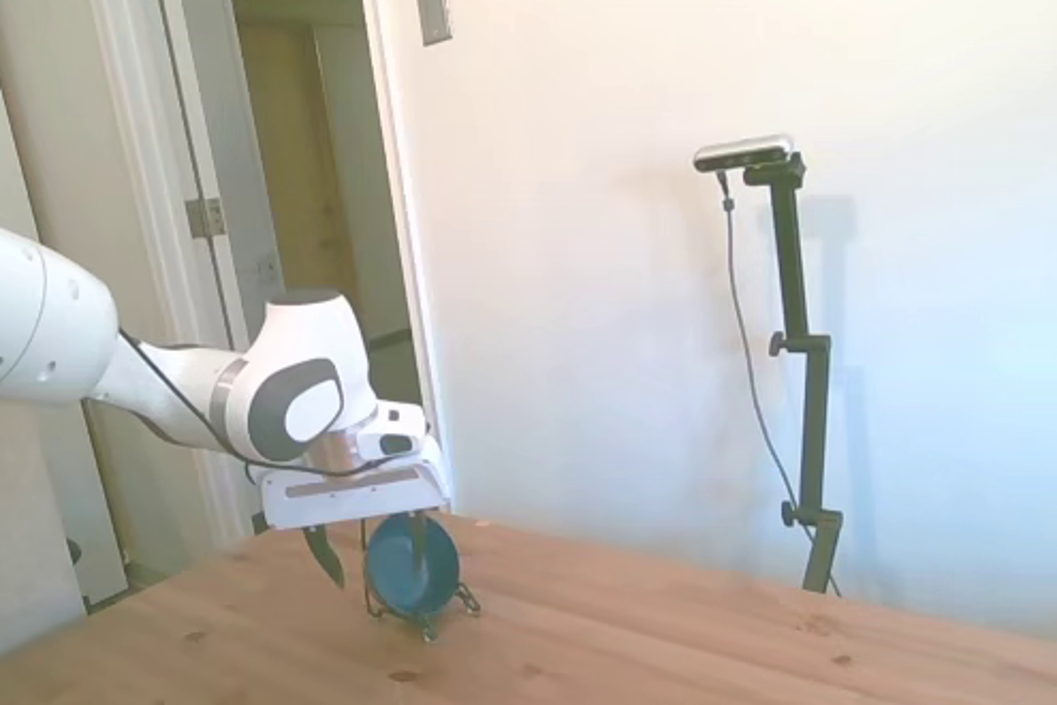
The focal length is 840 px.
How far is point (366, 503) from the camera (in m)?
0.89
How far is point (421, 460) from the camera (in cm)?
85.5
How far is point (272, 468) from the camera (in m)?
0.87
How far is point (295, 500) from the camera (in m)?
0.88
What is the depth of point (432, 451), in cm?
86.2
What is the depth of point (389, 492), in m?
0.88
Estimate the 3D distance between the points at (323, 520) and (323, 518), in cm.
0.3
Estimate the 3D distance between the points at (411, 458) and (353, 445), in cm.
6.2
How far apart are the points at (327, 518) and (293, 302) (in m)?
0.25
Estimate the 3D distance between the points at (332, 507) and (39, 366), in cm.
40.0
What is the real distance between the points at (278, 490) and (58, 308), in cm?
38.0
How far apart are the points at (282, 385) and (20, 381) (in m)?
0.23
